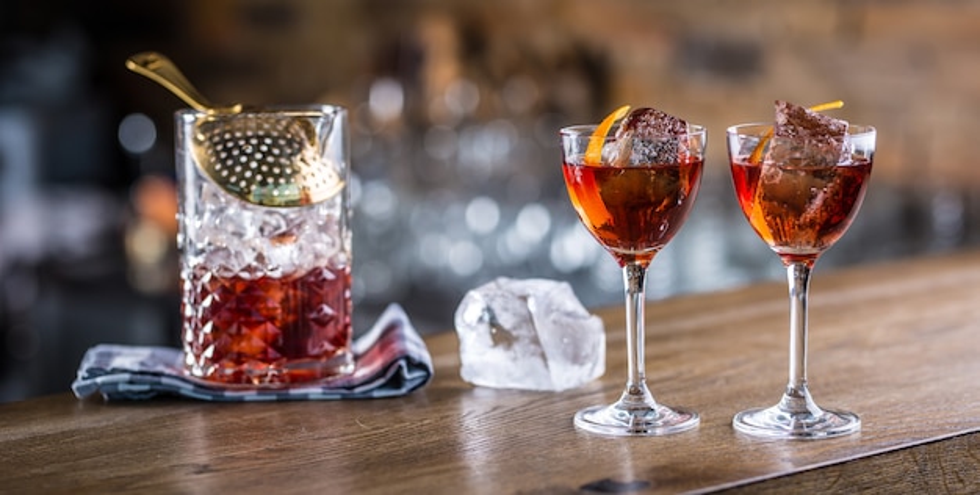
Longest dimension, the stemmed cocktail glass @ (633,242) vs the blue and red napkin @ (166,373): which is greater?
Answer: The blue and red napkin
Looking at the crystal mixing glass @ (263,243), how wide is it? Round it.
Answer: Approximately 0.1 metres
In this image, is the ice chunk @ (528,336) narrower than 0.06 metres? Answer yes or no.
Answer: No
